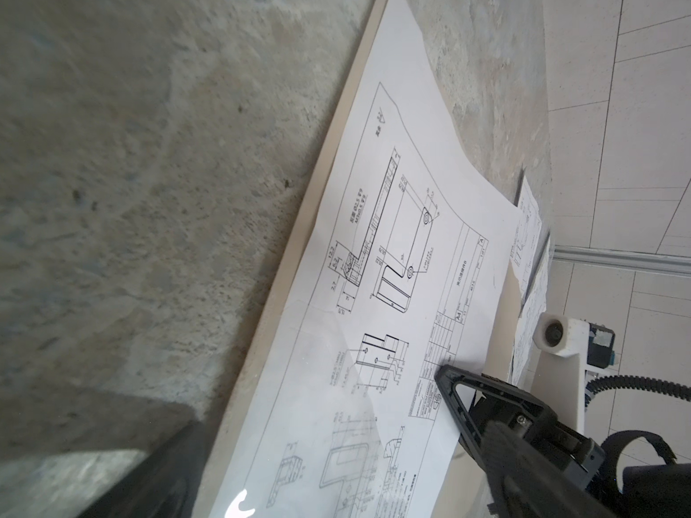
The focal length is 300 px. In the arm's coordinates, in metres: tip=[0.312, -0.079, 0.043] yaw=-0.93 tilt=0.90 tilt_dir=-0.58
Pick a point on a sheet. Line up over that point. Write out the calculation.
Sheet: at (346, 445)
Where the gripper would land: (275, 395)
Gap right in the picture ≈ 0.043 m
Gap up in the picture ≈ -0.048 m
Picture right, in the arm's axes = (cos(yaw), sin(yaw)) = (cos(-0.93), sin(-0.93)) = (0.598, -0.802)
Picture up, in the arm's axes = (-sin(yaw), cos(yaw)) = (0.802, 0.598)
Move = gap right × picture right + gap up × picture up = 0.043 × (0.598, -0.802) + (-0.048) × (0.802, 0.598) = (-0.013, -0.063) m
Target = tip + move = (0.312, -0.079) + (-0.013, -0.063) = (0.299, -0.142) m
Length of the move = √((-0.013)² + (-0.063)²) = 0.064 m
Lined up before moving (within 0.02 m)? 0.064 ≥ 0.02, so no
